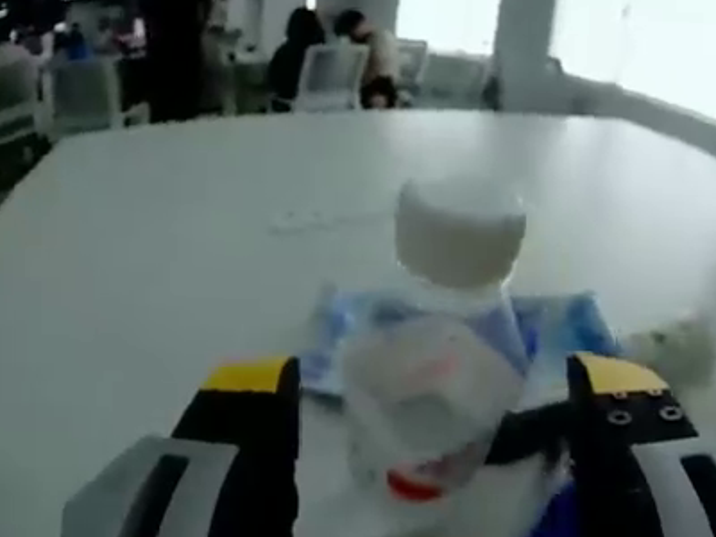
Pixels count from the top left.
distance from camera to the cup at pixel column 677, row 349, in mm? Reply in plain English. 184 mm from the camera.
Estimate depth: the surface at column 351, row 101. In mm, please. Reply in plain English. It's roughly 2173 mm from the lens.
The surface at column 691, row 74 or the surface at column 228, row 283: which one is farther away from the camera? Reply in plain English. The more distant is the surface at column 691, row 74.
